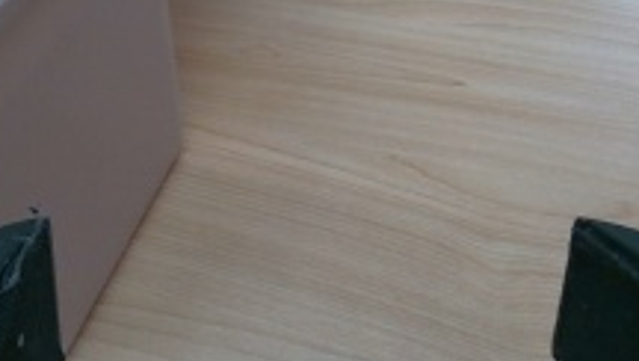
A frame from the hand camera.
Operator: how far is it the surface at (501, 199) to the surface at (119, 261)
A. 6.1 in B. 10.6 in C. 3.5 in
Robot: A.
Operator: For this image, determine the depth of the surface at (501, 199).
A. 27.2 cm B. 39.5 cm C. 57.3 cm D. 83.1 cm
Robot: A.
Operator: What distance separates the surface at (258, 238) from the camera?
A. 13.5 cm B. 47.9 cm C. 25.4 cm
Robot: C.
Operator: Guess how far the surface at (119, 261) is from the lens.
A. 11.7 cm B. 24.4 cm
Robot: B.
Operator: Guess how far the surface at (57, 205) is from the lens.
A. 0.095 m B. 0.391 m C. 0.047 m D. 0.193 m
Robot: D.
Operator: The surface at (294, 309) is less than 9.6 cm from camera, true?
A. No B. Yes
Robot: A.
